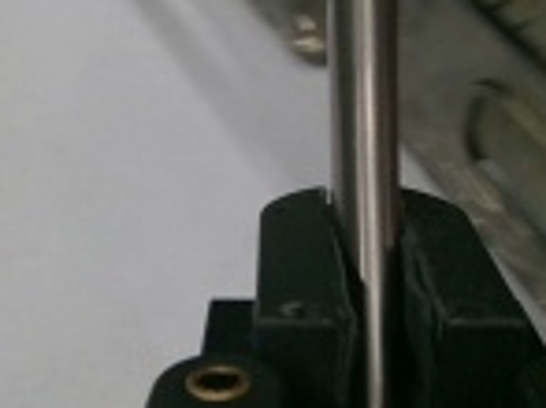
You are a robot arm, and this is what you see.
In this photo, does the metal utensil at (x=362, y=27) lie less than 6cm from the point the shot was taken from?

Nope

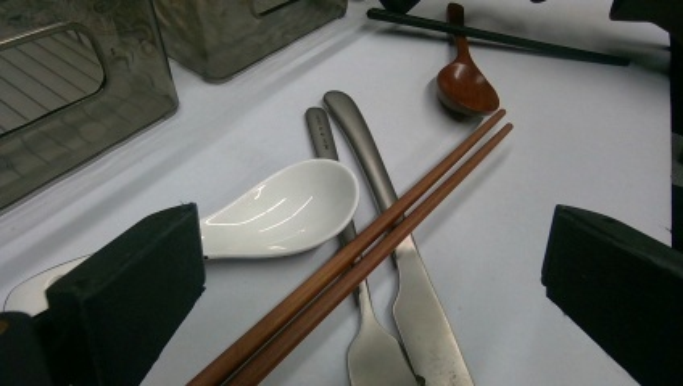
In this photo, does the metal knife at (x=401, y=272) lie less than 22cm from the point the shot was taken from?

Yep

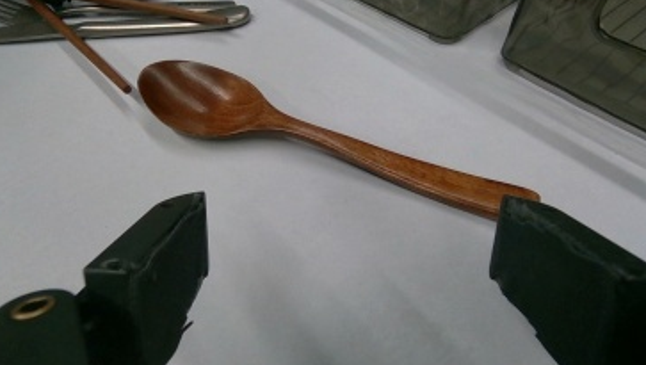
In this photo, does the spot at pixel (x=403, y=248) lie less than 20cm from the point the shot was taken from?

Yep

